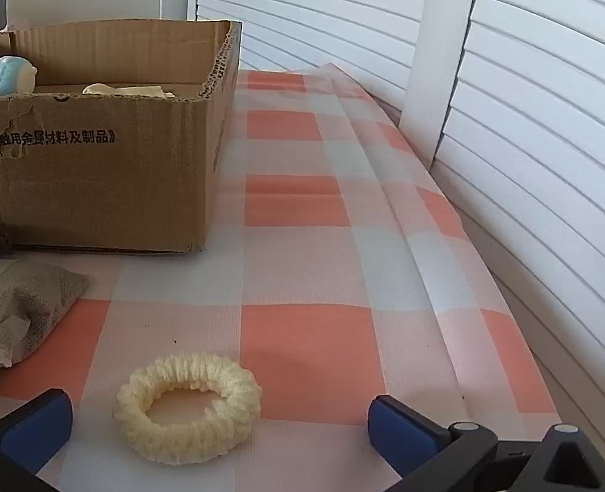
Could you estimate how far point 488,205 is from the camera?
343 millimetres

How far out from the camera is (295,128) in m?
0.344

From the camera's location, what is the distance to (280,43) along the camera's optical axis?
0.642 meters

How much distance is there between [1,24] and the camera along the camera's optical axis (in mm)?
580

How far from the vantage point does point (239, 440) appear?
131 millimetres

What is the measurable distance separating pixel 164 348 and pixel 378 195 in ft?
0.539

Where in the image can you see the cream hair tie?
(189, 407)

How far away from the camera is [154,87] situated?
353mm

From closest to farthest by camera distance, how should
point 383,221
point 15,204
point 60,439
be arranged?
point 60,439
point 15,204
point 383,221

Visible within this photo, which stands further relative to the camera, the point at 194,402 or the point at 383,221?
the point at 383,221

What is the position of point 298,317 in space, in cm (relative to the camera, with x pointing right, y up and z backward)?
(-0.2, -2.9, -18.5)

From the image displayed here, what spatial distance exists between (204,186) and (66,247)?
0.255ft

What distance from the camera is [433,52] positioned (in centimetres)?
35.1

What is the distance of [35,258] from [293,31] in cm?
53.1

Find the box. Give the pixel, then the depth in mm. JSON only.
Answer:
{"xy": [53, 177], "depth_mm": 172}

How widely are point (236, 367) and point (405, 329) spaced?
7.8cm

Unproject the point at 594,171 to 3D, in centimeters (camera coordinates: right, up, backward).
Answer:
(19.4, 5.2, -25.4)

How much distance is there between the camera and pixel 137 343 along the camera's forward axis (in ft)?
0.534

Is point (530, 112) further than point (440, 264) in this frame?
Yes
